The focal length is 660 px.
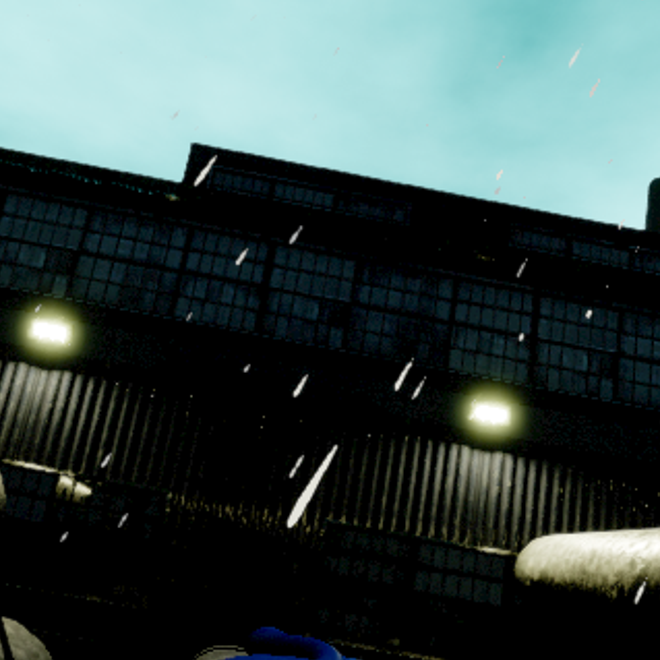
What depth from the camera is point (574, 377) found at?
955 cm

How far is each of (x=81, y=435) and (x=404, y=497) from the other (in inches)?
169

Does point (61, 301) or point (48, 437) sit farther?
point (61, 301)

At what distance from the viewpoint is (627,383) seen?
31.5 feet

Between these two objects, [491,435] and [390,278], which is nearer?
[491,435]

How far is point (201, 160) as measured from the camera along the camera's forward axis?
13.2 m

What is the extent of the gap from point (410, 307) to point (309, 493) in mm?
8089

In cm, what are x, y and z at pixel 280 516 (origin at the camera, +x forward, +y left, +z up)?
(829, 65, -242)

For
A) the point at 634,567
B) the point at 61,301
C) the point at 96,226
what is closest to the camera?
the point at 634,567

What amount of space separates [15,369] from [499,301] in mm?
6764

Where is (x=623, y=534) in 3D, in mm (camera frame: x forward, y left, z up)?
(6578, -2918, -2067)

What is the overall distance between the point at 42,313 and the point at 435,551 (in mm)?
6107

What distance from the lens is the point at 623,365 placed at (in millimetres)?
9694

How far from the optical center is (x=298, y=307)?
371 inches

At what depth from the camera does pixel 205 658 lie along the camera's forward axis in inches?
261

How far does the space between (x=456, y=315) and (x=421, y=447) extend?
6.70 feet

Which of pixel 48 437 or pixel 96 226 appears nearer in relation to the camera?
pixel 48 437

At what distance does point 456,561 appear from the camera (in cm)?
850

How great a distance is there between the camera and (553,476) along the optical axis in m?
8.88

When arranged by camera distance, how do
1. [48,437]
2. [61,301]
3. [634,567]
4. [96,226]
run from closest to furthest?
[634,567] < [48,437] < [61,301] < [96,226]

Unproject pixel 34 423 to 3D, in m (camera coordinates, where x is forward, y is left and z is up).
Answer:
(8.31, 3.85, -1.23)

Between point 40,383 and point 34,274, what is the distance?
163 cm

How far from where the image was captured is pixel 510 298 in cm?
983
